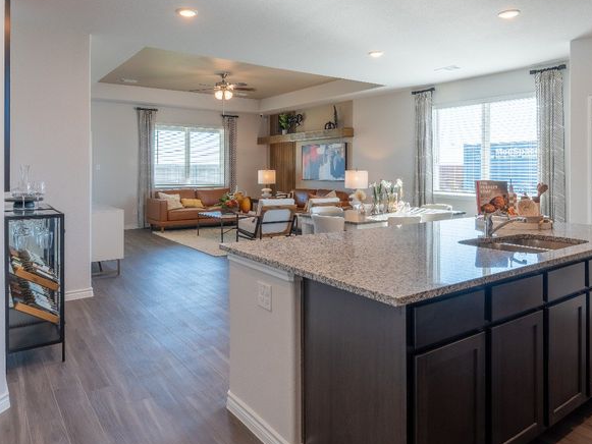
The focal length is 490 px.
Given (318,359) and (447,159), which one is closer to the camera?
(318,359)

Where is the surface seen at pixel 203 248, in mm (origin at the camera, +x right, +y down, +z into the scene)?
(-1458, 429, 7744)

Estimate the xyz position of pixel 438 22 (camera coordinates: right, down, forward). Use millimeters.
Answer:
(1281, -1785, 4405)

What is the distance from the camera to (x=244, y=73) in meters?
8.35

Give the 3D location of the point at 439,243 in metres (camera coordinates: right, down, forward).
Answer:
(0.74, 0.11, 2.50)

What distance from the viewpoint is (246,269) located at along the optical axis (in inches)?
89.4

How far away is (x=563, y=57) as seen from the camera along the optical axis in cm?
580

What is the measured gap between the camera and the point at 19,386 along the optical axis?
2764 mm

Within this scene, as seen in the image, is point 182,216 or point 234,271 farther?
point 182,216

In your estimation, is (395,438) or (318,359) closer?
(395,438)

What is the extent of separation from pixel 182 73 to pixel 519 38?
5.53 metres

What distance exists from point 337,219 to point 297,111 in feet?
21.3

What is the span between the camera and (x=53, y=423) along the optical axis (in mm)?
2361

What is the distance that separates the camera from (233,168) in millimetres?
11681

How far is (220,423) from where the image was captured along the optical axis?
2.35m

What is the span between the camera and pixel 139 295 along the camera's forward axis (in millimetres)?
4863

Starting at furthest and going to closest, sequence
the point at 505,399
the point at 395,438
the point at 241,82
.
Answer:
the point at 241,82, the point at 505,399, the point at 395,438

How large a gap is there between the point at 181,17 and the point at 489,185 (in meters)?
2.90

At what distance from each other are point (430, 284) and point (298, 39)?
3.96 meters

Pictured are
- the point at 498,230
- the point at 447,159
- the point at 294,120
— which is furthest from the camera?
the point at 294,120

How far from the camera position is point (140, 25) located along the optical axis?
173 inches

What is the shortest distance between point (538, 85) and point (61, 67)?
5.53m

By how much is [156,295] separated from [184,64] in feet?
14.1
